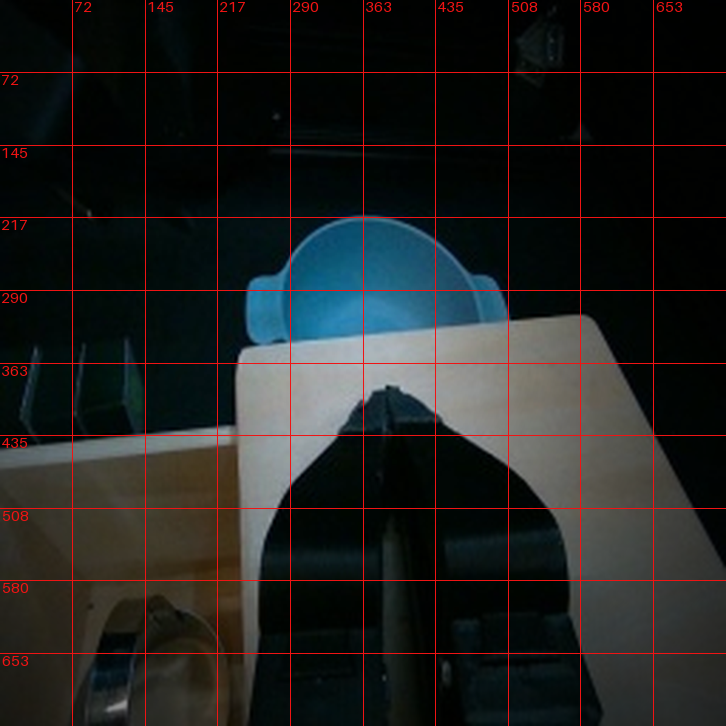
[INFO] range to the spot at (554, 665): 6.7 centimeters
